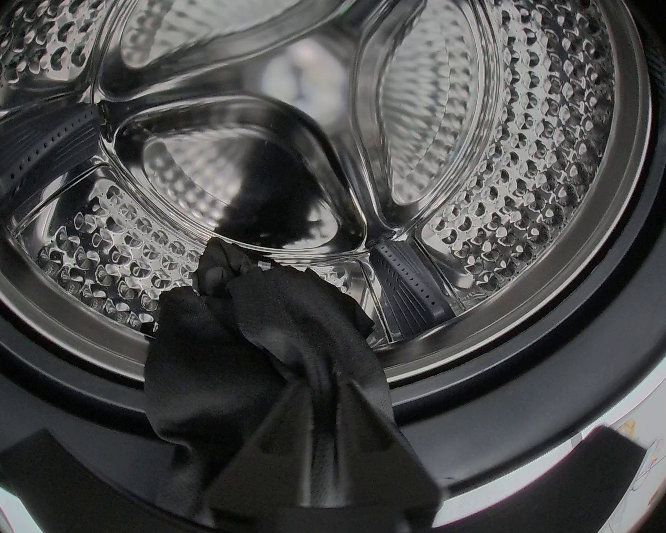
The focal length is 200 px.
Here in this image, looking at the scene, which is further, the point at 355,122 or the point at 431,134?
the point at 431,134

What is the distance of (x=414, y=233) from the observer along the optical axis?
0.319 m

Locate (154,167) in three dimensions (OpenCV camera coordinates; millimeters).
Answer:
(-228, -130, 187)

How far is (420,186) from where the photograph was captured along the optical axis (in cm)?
29.1

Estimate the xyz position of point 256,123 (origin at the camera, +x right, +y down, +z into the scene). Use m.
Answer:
(-0.077, -0.149, 0.175)

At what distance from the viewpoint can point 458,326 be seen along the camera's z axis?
0.131 meters

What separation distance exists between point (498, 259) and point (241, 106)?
12.87 inches

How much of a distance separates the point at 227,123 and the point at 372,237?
0.829ft

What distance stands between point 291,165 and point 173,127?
14.7 centimetres

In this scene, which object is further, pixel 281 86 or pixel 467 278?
pixel 467 278

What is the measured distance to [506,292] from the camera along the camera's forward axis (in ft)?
0.413

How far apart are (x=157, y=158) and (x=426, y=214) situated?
0.395m

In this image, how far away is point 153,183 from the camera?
0.659ft

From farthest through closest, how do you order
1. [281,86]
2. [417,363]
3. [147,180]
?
[147,180] → [281,86] → [417,363]

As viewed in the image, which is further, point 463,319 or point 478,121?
point 478,121

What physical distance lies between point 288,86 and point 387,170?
0.157 meters

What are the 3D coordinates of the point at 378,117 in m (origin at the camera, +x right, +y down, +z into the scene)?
(0.052, -0.163, 0.191)

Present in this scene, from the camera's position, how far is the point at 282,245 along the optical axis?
329 millimetres

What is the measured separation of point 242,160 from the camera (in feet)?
0.692

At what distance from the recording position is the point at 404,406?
0.105 metres

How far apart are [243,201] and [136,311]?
0.626 ft

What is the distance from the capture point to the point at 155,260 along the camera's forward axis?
0.188m

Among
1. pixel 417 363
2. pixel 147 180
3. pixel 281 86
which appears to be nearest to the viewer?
pixel 417 363
